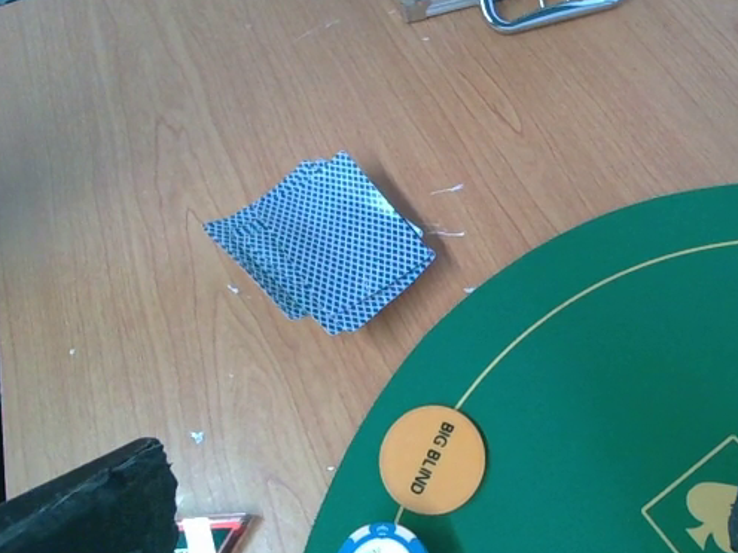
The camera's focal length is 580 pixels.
Question: In three-dimensional space, how far apart are the orange BIG BLIND chip at <432, 461> and the case handle at <558, 15>? Report lengths in cm. Answer in a sentence.
Answer: The straight-line distance between the orange BIG BLIND chip at <432, 461> and the case handle at <558, 15> is 29.9 centimetres.

Question: Does the orange BIG BLIND chip at <432, 461> have a width larger than 8.9 centimetres?
Answer: No

Question: Give me the depth of the case handle at <558, 15>. Report lengths in cm. Answer in a sentence.
Answer: The image puts the case handle at <558, 15> at a depth of 39.0 centimetres.

